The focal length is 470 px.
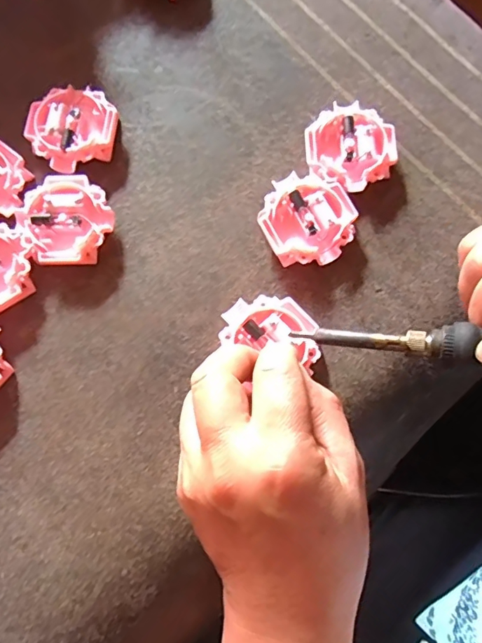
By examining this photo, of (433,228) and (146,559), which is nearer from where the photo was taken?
(146,559)

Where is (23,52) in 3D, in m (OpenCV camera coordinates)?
(-0.144, -0.179, 0.311)

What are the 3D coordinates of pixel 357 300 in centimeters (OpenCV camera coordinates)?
(6.7, -1.2, 26.9)

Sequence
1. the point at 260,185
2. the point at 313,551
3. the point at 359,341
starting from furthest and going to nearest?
the point at 260,185 > the point at 359,341 > the point at 313,551

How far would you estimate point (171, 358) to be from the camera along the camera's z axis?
10.34 inches

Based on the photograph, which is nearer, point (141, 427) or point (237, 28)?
point (141, 427)

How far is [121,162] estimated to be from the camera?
29.0cm

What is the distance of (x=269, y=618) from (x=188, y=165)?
0.795 feet

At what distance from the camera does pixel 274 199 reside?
0.270 metres

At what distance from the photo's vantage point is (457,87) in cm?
30.0

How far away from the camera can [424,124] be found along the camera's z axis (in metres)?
0.294

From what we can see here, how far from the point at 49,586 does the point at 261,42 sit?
1.129ft

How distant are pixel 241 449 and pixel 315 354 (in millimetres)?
83

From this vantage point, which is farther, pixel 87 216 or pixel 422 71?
pixel 422 71

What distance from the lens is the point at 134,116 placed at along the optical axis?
0.297 metres

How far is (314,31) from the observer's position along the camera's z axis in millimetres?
310

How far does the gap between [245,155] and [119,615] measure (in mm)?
265

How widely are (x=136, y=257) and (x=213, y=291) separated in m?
0.050

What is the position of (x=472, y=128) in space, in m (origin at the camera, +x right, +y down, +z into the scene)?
(0.144, -0.120, 0.291)

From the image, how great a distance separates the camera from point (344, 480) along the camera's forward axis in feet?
0.665

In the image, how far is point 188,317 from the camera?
10.53 inches

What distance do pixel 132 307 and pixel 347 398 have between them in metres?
0.132

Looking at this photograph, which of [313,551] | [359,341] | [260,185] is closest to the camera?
[313,551]
